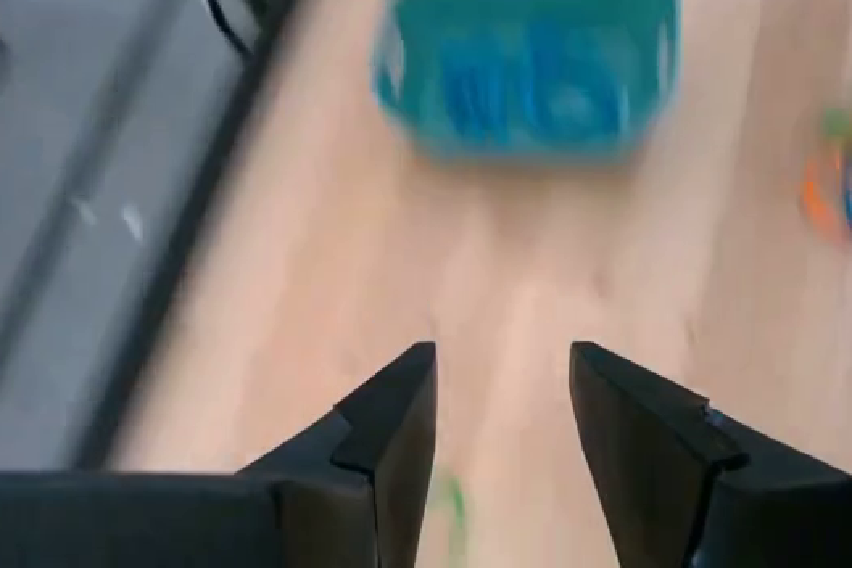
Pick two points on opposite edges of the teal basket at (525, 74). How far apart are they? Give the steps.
Actual span ≈ 15.5 cm
Edge pixels: (374, 73), (675, 73)
Span in pixels = 675 − 374 = 301 px
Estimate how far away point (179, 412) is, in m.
0.309
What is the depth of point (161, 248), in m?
0.315
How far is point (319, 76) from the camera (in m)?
0.350
